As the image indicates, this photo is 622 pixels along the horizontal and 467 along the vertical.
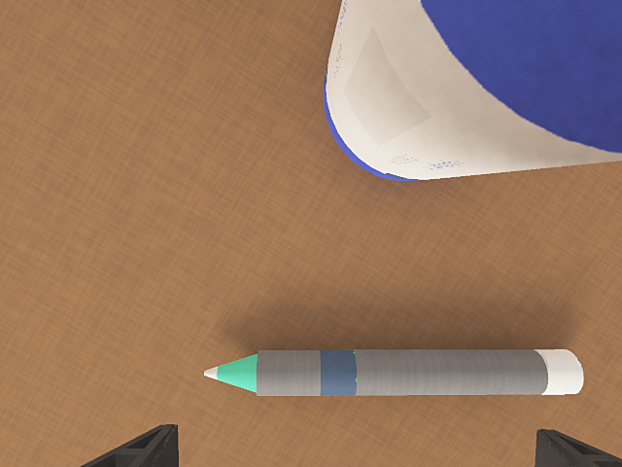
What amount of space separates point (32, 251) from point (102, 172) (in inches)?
1.57

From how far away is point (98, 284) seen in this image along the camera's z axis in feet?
0.495

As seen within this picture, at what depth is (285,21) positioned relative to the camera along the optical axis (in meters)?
0.143

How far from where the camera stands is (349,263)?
0.503ft

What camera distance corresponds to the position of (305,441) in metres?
0.160

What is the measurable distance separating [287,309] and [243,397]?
39mm

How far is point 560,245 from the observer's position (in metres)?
0.155

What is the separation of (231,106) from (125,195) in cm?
5.1

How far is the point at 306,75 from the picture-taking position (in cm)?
14.6

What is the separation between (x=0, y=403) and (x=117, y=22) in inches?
5.92

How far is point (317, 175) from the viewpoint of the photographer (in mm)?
149

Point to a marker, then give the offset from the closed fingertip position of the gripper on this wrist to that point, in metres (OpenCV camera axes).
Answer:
(404, 373), offset (0.022, -0.004, 0.044)

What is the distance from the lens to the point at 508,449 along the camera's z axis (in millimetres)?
164

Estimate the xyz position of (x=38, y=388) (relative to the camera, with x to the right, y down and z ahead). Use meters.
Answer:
(-0.106, 0.060, 0.154)

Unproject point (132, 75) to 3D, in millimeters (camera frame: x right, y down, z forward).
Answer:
(-64, -57, 144)
